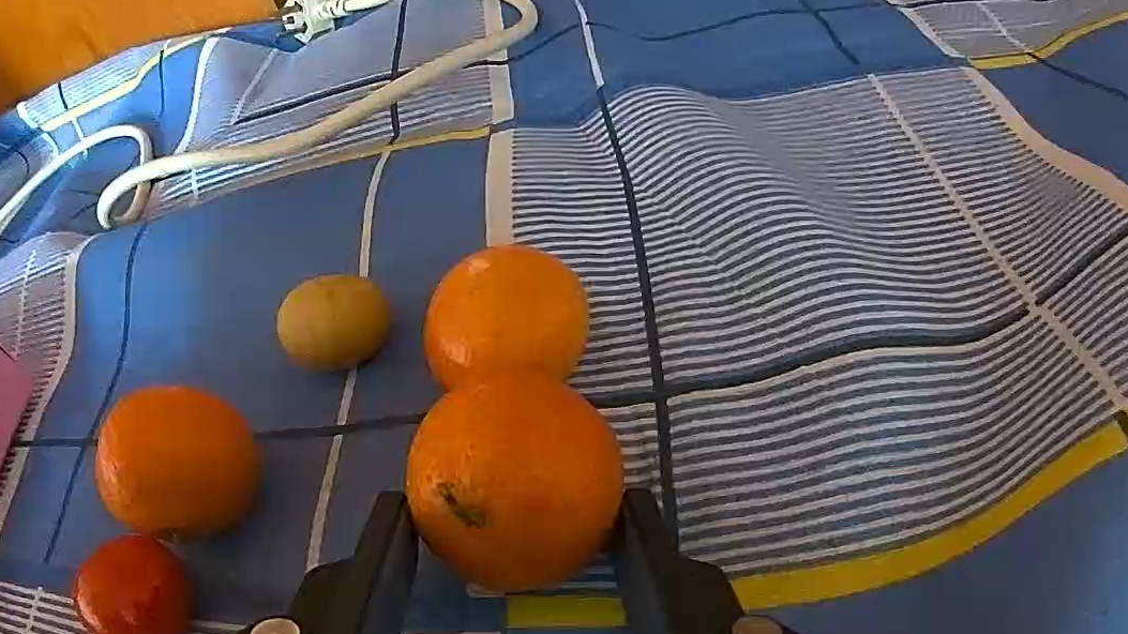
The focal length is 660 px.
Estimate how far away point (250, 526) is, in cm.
14.5
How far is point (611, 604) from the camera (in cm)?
11.3
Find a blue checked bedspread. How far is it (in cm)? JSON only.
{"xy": [903, 283], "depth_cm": 13.7}
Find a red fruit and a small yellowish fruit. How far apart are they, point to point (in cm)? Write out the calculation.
Red fruit: at (134, 593), depth ~ 11.8 cm
Small yellowish fruit: at (332, 320), depth ~ 15.9 cm
Gap across the image ~ 7.0 cm
Depth gap = 15.9 - 11.8 = 4.1 cm
Straight-line distance = sqrt(gap across the image**2 + depth gap**2) = sqrt(7.0**2 + 4.1**2) = 8.1 cm
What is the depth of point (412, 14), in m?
0.27
